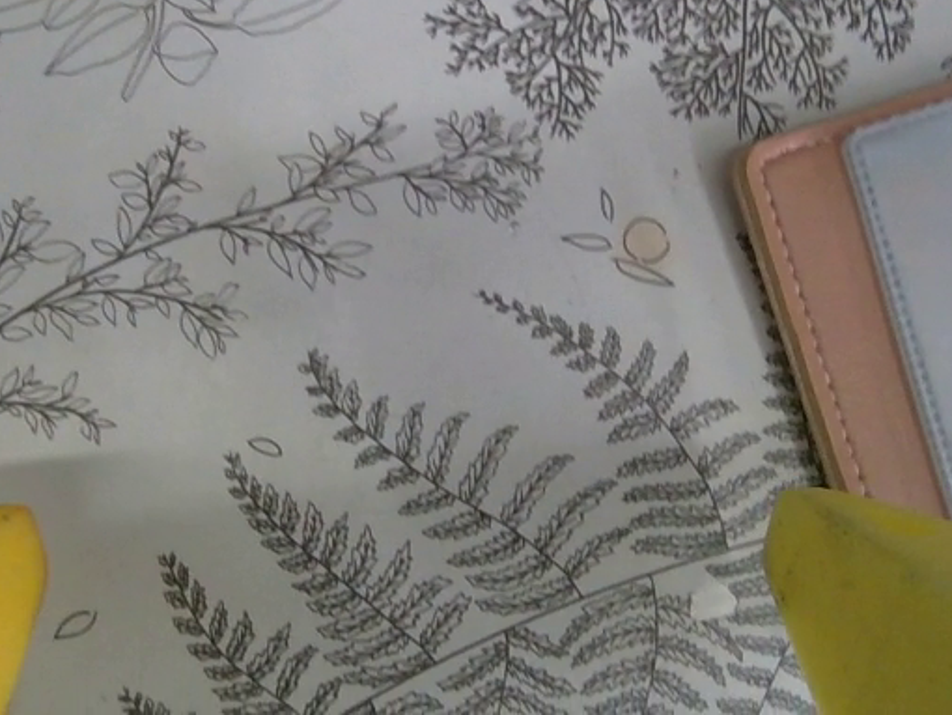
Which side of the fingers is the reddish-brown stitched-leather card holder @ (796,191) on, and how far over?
Something like 2.4 inches to the right.
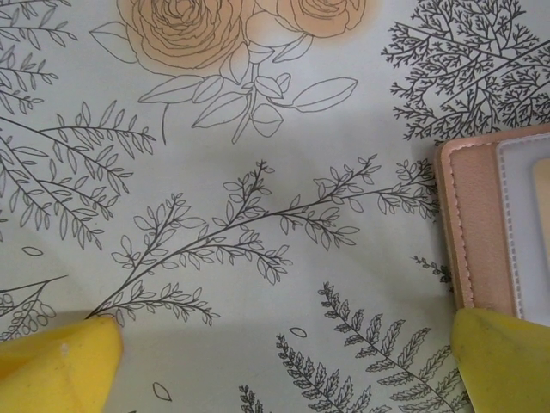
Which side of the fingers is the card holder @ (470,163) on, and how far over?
Something like 2.1 inches to the right.
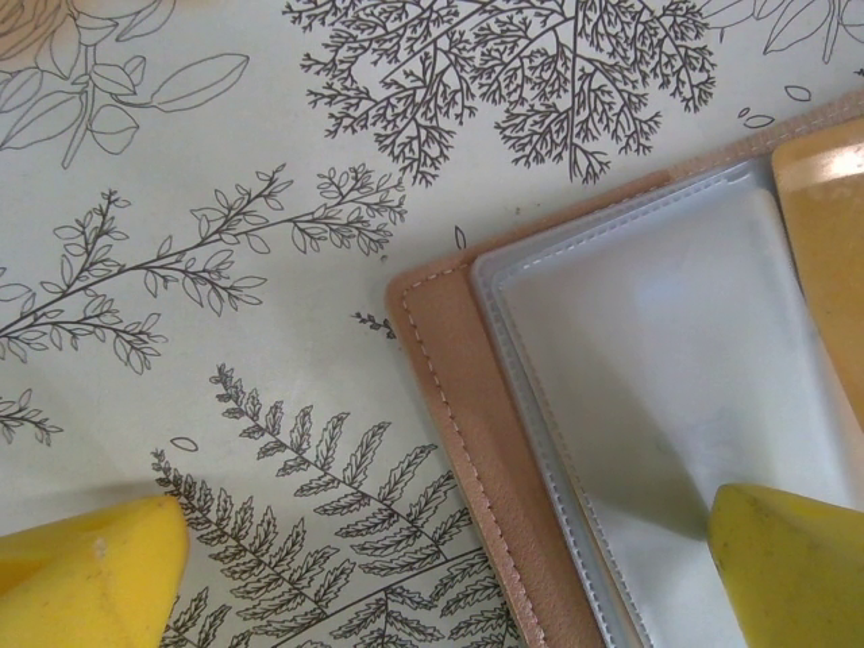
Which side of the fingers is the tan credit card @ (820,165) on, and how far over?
Something like 2.9 inches to the right.
